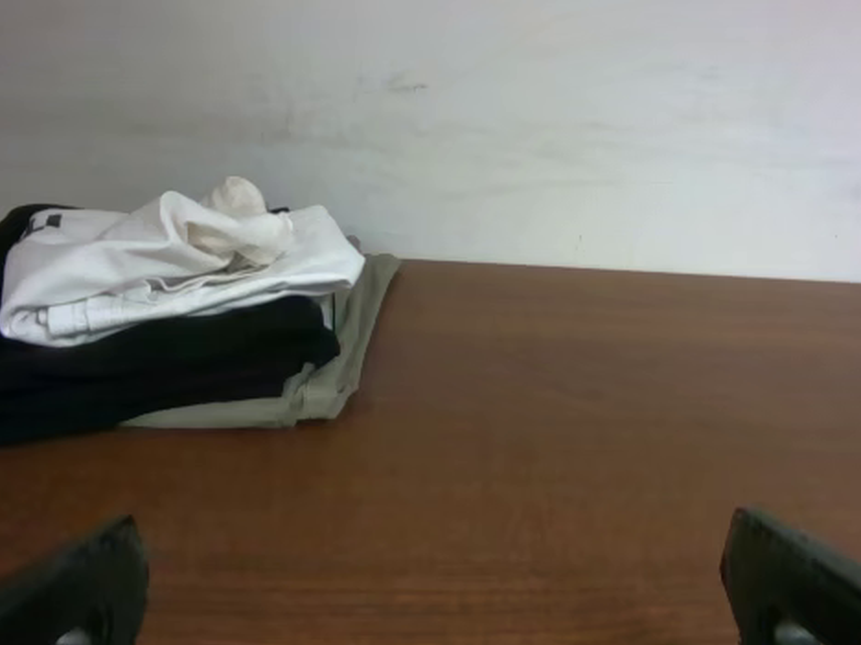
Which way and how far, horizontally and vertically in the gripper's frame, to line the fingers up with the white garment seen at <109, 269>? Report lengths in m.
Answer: left: 0.198 meters, down: 0.050 meters
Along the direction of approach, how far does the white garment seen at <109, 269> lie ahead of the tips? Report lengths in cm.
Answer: 26.4 centimeters
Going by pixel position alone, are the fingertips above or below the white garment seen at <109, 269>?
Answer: below
